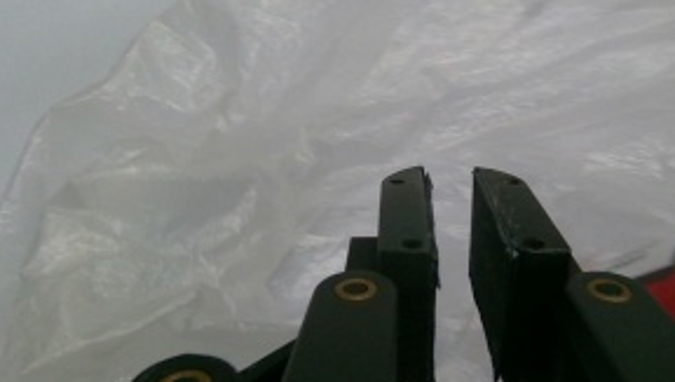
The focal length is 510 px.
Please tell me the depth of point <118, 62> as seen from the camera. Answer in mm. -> 164mm
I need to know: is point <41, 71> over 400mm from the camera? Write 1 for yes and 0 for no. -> 0
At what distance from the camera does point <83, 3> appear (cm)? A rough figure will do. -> 17cm
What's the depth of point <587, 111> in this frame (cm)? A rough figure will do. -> 19cm
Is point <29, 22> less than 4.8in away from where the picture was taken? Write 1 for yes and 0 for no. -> 0
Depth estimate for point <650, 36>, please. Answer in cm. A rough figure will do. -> 21cm
